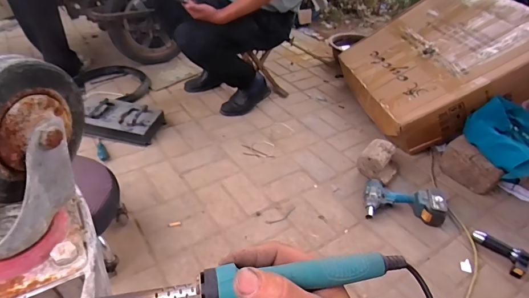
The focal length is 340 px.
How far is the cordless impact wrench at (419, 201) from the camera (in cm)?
107.0
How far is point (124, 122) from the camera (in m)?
1.277
